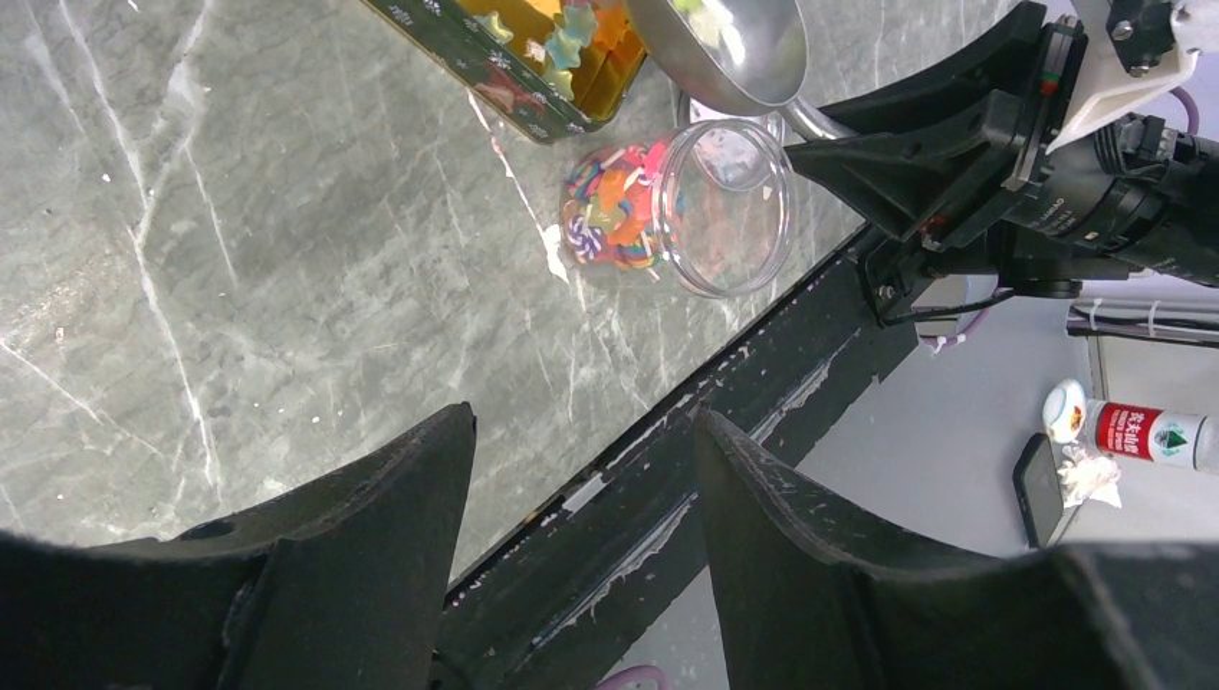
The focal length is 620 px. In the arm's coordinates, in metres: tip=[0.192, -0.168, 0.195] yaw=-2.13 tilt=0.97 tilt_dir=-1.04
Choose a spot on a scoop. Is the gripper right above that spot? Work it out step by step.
Scoop: pixel (700, 53)
Spot straight below the gripper: (382, 360)
Gap right in the picture ≈ 0.122 m
Gap up in the picture ≈ 0.146 m
Picture right, in the arm's axes = (cos(yaw), sin(yaw)) = (cos(-2.13), sin(-2.13)) = (-0.531, -0.848)
Picture up, in the arm's axes = (-sin(yaw), cos(yaw)) = (0.848, -0.531)
Move = gap right · picture right + gap up · picture up = 0.122 · (-0.531, -0.848) + 0.146 · (0.848, -0.531) = (0.059, -0.181) m
Goal = tip + move = (0.192, -0.168) + (0.059, -0.181) = (0.251, -0.349) m
Distance to move = √(0.059² + (-0.181)²) = 0.190 m
Lined up (within 0.02 m)? 0.190 ≥ 0.02, so no
